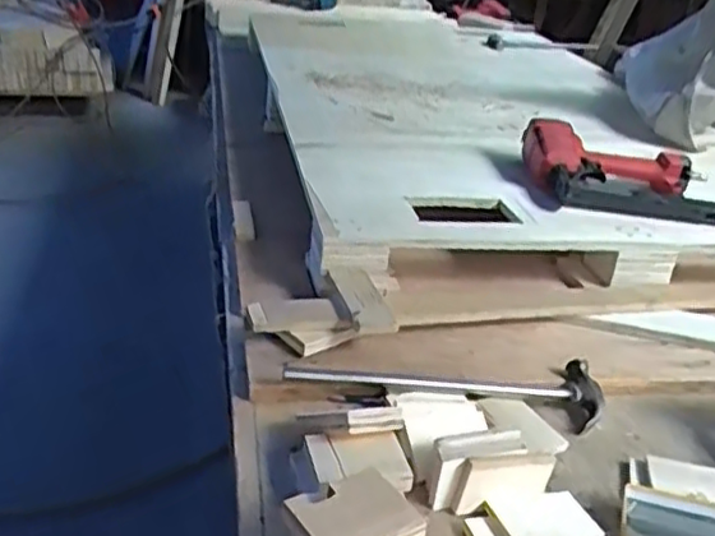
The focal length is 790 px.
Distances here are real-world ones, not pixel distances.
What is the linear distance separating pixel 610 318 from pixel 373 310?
32.9 cm

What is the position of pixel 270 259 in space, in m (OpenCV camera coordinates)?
(-0.130, -0.012, 1.162)

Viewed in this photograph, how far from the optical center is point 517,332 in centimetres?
99.5

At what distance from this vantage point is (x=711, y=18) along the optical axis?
4.964 feet

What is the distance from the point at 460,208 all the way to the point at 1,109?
5.164 ft

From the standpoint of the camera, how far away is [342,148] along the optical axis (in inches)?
47.74

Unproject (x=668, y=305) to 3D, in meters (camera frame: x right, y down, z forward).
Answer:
(0.412, 0.050, 1.059)

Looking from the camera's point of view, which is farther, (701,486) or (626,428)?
(626,428)

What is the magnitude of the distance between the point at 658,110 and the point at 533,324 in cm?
73.0

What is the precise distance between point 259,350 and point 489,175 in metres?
0.524

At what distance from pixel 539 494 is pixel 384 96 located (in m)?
1.019

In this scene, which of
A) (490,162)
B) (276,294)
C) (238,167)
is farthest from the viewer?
(238,167)

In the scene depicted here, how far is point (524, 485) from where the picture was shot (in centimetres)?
73.8

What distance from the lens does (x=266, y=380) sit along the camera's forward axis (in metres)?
0.862

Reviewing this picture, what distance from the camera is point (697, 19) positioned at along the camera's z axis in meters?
1.524

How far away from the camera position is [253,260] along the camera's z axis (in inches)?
45.59

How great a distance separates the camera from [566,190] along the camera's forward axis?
114.8cm

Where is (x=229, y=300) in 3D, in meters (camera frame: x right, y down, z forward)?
(-0.185, 0.047, 1.126)

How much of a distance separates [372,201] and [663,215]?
415 millimetres

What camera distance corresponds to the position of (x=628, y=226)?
112.0 cm

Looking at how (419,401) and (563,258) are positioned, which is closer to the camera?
(419,401)

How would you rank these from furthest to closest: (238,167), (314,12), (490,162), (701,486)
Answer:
(314,12) → (238,167) → (490,162) → (701,486)

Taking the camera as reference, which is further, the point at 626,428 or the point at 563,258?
the point at 563,258
